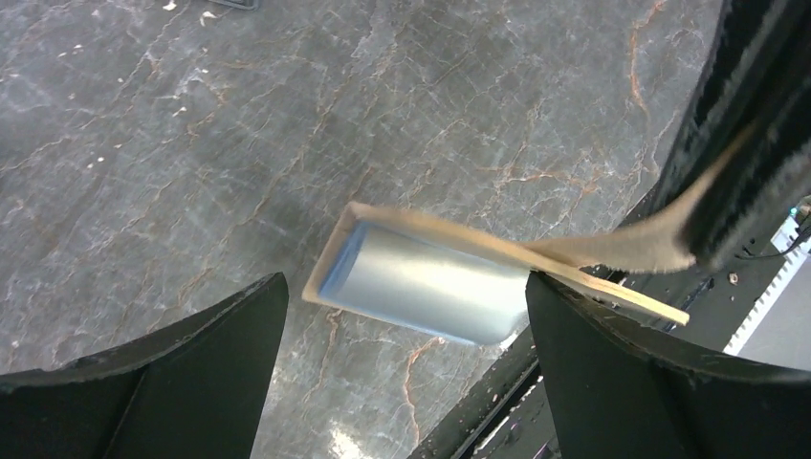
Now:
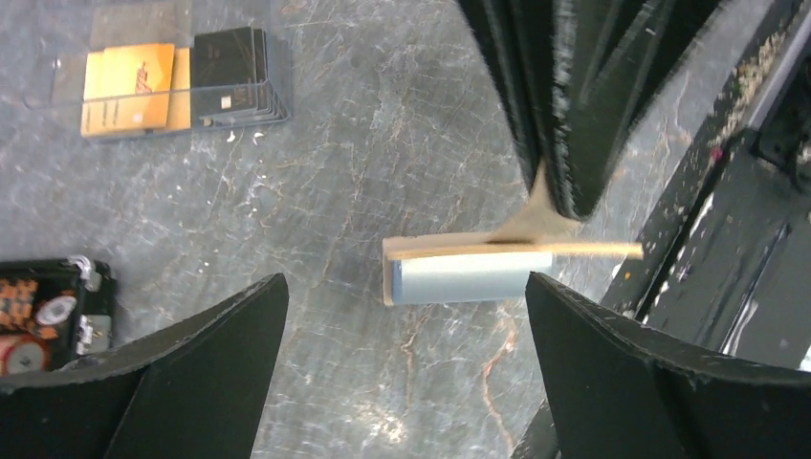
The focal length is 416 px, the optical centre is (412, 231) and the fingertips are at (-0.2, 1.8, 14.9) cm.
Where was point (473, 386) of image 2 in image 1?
[395, 372]
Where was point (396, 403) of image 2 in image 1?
[307, 374]
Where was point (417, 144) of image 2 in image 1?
[400, 93]
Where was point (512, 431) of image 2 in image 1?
[422, 424]
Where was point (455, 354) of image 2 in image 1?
[384, 335]
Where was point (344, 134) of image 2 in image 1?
[319, 52]
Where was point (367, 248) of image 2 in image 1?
[315, 195]
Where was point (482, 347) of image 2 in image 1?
[414, 333]
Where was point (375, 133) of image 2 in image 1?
[356, 63]
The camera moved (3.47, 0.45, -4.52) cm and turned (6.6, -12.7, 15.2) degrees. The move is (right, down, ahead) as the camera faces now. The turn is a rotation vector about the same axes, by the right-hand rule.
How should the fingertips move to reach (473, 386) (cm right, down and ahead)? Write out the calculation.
Same point in image 1: (395, 372)
Lens distortion: small
Without the rotation = (395, 372) rotated by (-6.6, 12.7, -15.2) degrees = (536, 419)
Disparity in x = 536 - 473 = 63 px
Pixels from centre = 536 - 412 = 124 px
Depth = (focal length * move right - pixels from centre * move ahead) / disparity = (416 * 3.47 - 124 * (-4.52)) / 63 = (1443.52 - (-560.48)) / 63 = 2004 / 63 = 31.8 cm
Right of the camera = (x - centre x) * depth / focal length = (473 - 412) * 31.8 / 416 = 4.7 cm
Down from the camera = (y - centre y) * depth / focal length = (386 - 231) * 31.8 / 416 = 11.8 cm
Offset = (right, down, depth) - fingertips = (4.7, 11.8, 31.8) - (-0.2, 1.8, 14.9) = (4.9, 10.0, 16.9) cm
Between the fingers? no
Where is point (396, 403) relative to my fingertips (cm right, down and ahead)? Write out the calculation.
Same point in image 1: (307, 374)
Lens distortion: small
Without the rotation = (307, 374) rotated by (-6.6, 12.7, -15.2) degrees = (446, 437)
Disparity in x = 446 - 396 = 50 px
Pixels from centre = 446 - 412 = 34 px
Depth = (focal length * move right - pixels from centre * move ahead) / disparity = (416 * 3.47 - 34 * (-4.52)) / 50 = (1443.52 - (-153.68)) / 50 = 1597.2 / 50 = 31.9 cm
Right of the camera = (x - centre x) * depth / focal length = (396 - 412) * 31.9 / 416 = -1.2 cm
Down from the camera = (y - centre y) * depth / focal length = (403 - 231) * 31.9 / 416 = 13.2 cm
Offset = (right, down, depth) - fingertips = (-1.2, 13.2, 31.9) - (-0.2, 1.8, 14.9) = (-1.0, 11.4, 17.0) cm
Between the fingers? no
